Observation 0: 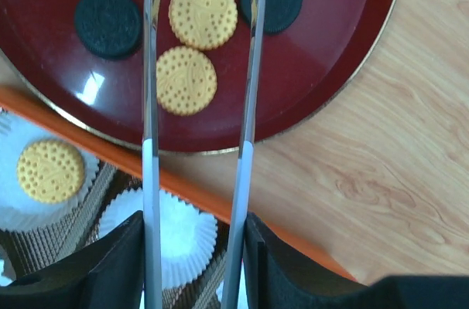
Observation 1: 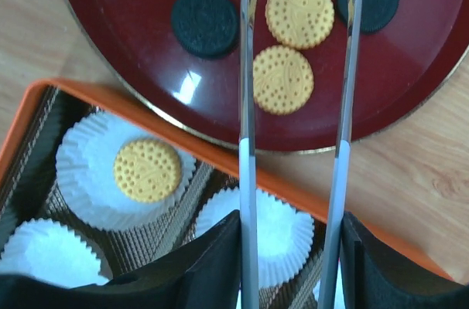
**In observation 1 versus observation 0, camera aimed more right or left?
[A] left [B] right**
[A]

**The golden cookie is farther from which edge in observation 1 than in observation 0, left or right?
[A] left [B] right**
[A]

